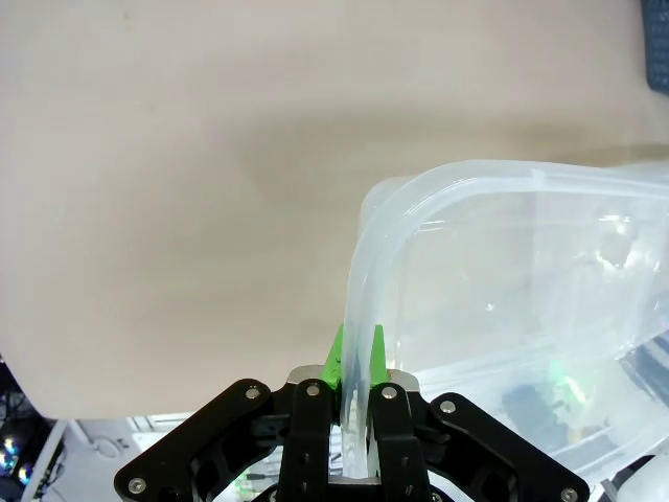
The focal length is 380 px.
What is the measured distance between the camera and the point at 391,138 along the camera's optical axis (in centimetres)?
32.3

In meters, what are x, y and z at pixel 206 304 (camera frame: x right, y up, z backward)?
(-0.128, -0.048, -0.362)

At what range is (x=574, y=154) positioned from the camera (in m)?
0.35

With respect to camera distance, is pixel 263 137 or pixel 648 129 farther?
pixel 648 129

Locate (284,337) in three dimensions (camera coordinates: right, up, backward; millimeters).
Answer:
(-52, -85, -389)

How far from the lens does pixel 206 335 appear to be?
376mm

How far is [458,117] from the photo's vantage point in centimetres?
32.1

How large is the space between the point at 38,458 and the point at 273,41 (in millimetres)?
1878

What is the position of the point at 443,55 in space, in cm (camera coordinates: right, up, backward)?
(9.7, 17.9, -29.7)

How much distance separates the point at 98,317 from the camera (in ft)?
1.16

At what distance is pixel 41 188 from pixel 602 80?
60.8 centimetres

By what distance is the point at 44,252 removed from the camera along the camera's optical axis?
31.6cm

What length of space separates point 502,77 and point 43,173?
0.45 metres

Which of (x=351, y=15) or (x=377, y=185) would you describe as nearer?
(x=351, y=15)

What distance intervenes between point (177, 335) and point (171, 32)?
295 mm

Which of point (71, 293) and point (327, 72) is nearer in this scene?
point (327, 72)

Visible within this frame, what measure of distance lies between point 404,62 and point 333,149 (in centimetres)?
10.0

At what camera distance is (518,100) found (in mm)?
320

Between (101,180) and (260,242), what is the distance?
16.4cm

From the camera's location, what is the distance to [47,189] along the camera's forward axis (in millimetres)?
293

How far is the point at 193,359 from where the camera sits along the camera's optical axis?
386 mm
